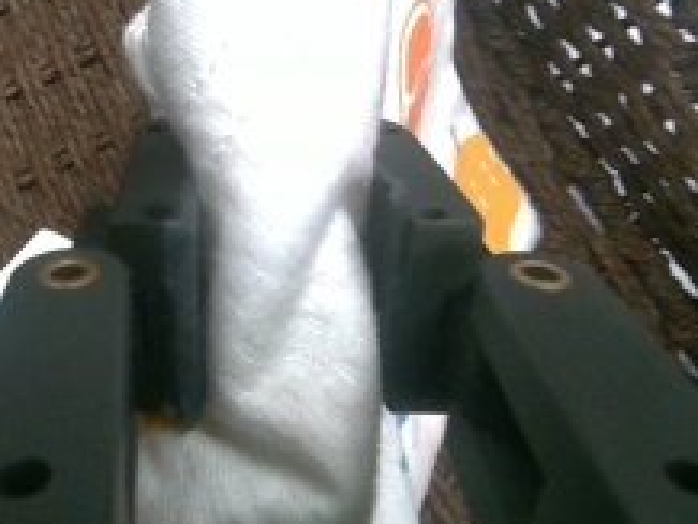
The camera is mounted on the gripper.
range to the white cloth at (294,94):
9 cm.
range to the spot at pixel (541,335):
7 cm.
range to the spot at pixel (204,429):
9 cm.
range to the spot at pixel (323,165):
9 cm.
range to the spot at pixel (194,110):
9 cm.
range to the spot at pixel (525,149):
21 cm.
